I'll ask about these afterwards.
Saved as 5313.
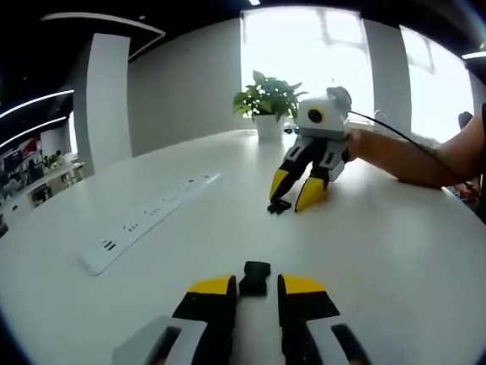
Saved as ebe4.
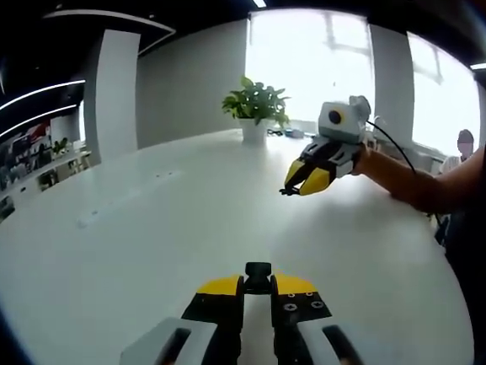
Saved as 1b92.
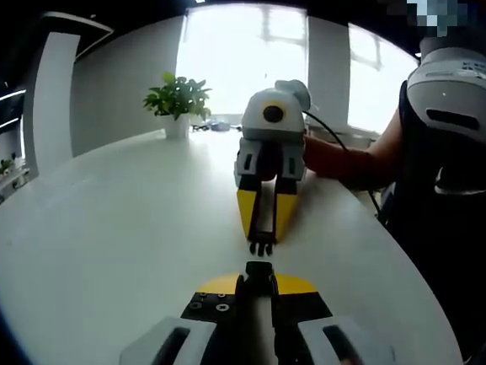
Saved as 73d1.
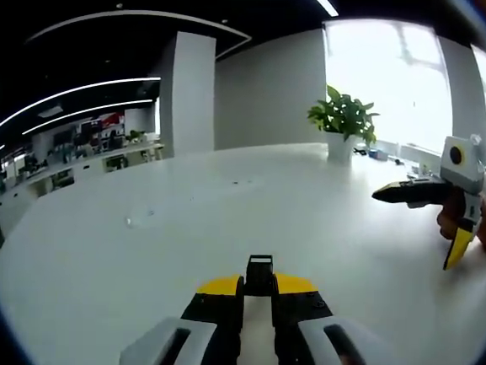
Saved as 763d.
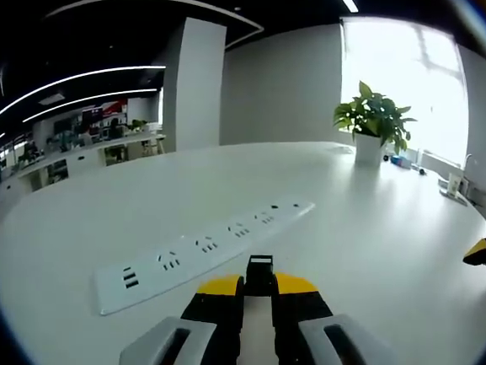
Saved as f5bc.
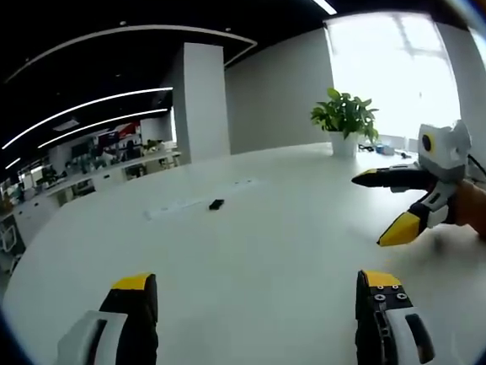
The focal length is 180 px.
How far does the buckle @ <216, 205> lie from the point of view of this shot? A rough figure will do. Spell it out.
Thirty-four centimetres

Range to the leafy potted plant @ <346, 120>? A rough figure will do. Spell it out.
Sixty-nine centimetres

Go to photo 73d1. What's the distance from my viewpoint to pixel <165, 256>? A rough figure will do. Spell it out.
Seventeen centimetres

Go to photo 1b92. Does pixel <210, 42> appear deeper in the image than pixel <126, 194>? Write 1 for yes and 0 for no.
1

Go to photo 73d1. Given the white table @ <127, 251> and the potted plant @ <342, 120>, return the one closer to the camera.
The white table

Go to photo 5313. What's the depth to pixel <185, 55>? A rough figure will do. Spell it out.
Two hundred six centimetres

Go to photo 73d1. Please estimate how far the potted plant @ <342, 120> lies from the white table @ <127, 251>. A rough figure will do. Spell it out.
Eighty-four centimetres

